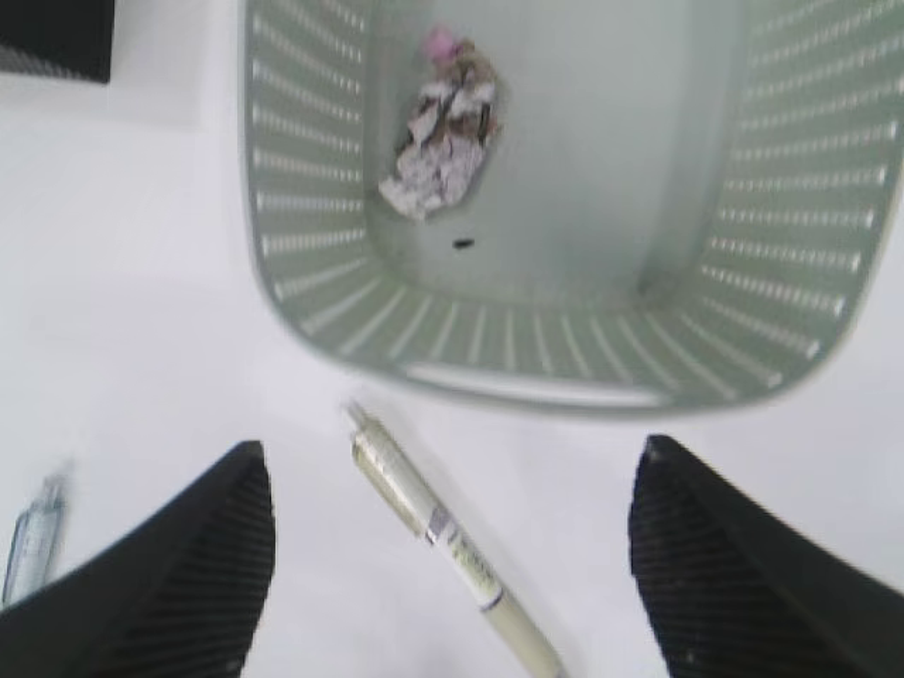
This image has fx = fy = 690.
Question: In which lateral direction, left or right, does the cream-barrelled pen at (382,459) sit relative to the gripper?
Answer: left

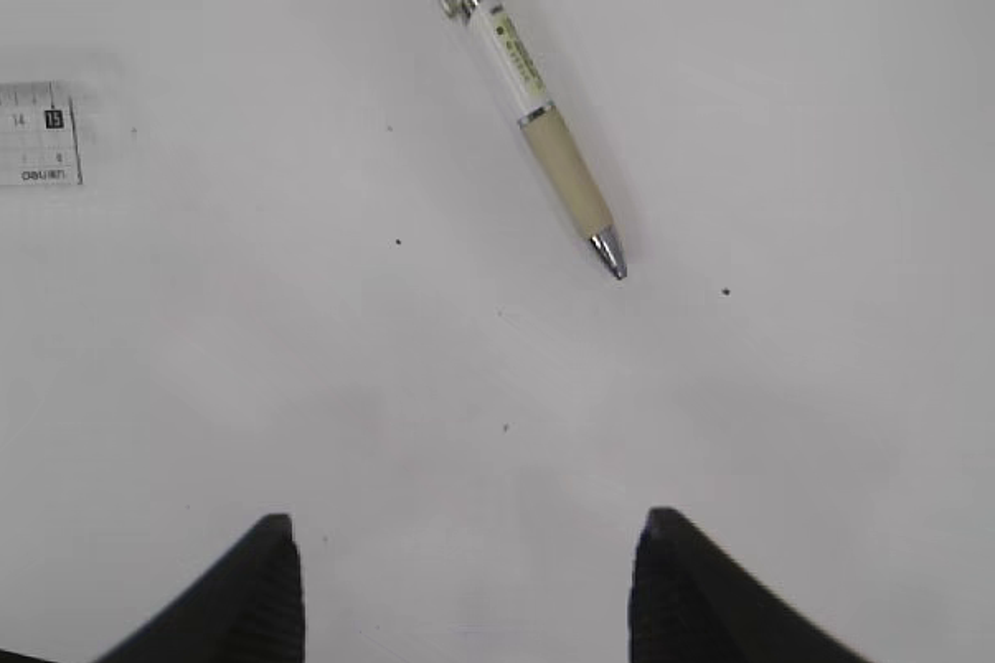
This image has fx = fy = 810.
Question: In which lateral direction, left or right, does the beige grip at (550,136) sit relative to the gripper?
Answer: right

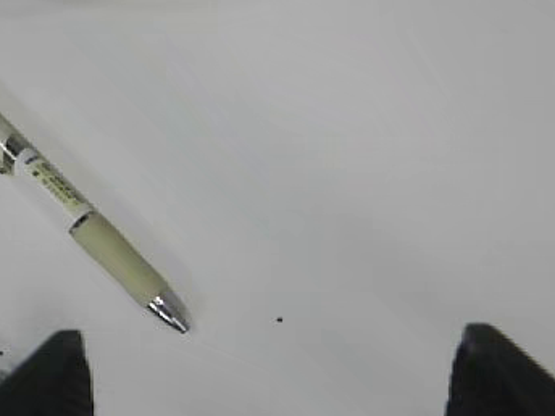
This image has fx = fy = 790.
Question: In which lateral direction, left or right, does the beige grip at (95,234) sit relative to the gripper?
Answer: left

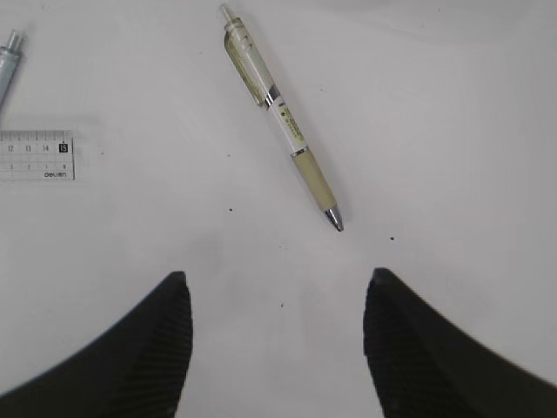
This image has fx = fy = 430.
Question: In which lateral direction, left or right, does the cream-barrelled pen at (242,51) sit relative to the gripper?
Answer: left

